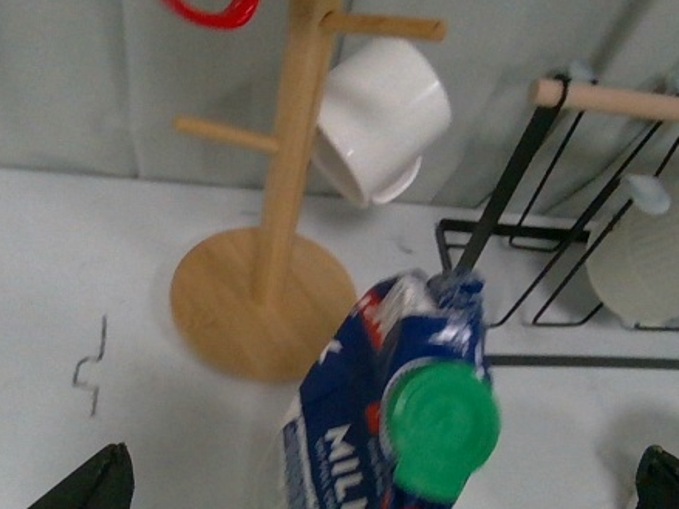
1. How far ahead of your fingertips is the rack at <665, 102>, counting only the way the gripper faces? A rough figure will do.
27cm
2. What's the left-right separation from the fingertips to the rack at <665, 102>? A rough figure will do.
right by 18cm
